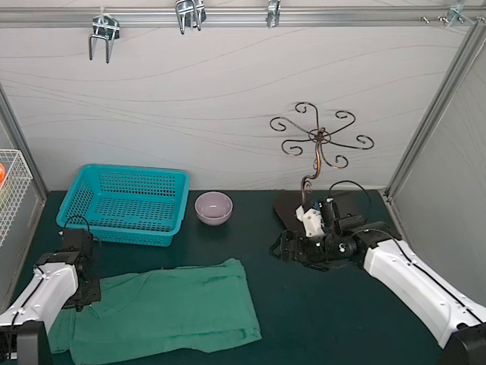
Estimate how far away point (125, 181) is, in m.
1.19
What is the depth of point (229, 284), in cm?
98.0
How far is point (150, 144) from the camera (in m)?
1.12
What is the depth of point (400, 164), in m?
1.18
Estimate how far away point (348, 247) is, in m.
0.62
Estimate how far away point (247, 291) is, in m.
0.96
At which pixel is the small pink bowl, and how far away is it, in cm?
(213, 208), 114.5 cm
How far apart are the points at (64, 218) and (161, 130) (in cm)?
37.9
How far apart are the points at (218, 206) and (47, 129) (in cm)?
55.5
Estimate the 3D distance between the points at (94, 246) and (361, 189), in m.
0.54
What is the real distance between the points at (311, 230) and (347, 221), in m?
0.12
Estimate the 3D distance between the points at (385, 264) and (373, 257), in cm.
2.2
